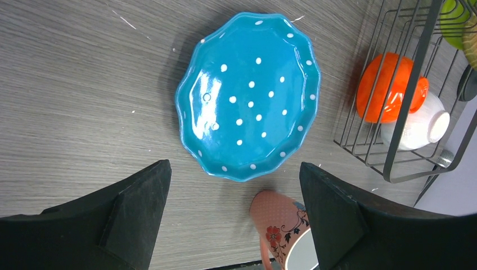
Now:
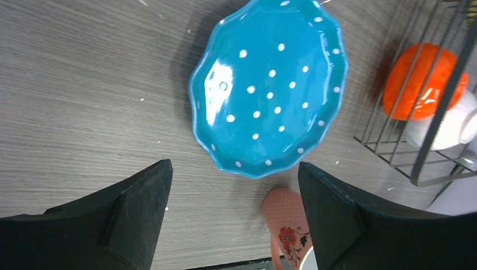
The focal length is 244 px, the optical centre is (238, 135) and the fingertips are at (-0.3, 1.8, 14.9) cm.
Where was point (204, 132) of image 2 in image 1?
[191, 140]
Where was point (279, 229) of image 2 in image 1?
[266, 228]
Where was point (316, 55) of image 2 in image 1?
[291, 67]
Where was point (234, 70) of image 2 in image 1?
[216, 82]
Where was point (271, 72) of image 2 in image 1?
[251, 84]
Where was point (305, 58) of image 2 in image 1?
[281, 69]
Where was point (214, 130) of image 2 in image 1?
[200, 137]
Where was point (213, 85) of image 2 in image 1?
[197, 96]
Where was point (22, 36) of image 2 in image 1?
[25, 59]
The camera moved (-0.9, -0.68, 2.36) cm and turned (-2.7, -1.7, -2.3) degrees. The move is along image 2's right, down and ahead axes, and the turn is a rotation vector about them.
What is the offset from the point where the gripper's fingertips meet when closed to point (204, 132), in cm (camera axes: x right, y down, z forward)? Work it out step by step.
Same point in image 1: (191, 140)
Lens distortion: small
With the camera's turn undone = (191, 140) rotated by (2.7, 1.7, 2.3) degrees = (199, 127)
Shift in x = 199 - 204 = -5 px, too small to triangulate
Depth: about 23.9 cm
Right of the camera = (x - centre x) * depth / focal length = (204 - 238) * 23.9 / 244 = -3.3 cm
Down from the camera = (y - centre y) * depth / focal length = (132 - 135) * 23.9 / 244 = -0.3 cm
Offset = (right, down, depth) - fingertips = (-3.3, -0.3, 23.9) - (-0.3, 1.8, 14.9) = (-3.0, -2.1, 9.0) cm
Between the fingers? no
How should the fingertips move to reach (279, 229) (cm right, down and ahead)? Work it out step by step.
Same point in image 1: (266, 228)
Lens distortion: small
With the camera's turn undone = (266, 228) rotated by (2.7, 1.7, 2.3) degrees = (269, 217)
Shift in y = 217 - 229 = -12 px
Pixels from centre = 217 - 135 = 82 px
Depth = (focal length * move down - pixels from centre * move ahead) / shift = (244 * (-0.68) - 82 * 2.36) / (-12) = (-165.92 - 193.52) / (-12) = -359.44 / (-12) = 30.0 cm
Right of the camera = (x - centre x) * depth / focal length = (279 - 238) * 30.0 / 244 = 5.0 cm
Down from the camera = (y - centre y) * depth / focal length = (229 - 135) * 30.0 / 244 = 11.6 cm
Offset = (right, down, depth) - fingertips = (5.0, 11.6, 30.0) - (-0.3, 1.8, 14.9) = (5.3, 9.8, 15.1) cm
Between the fingers? no
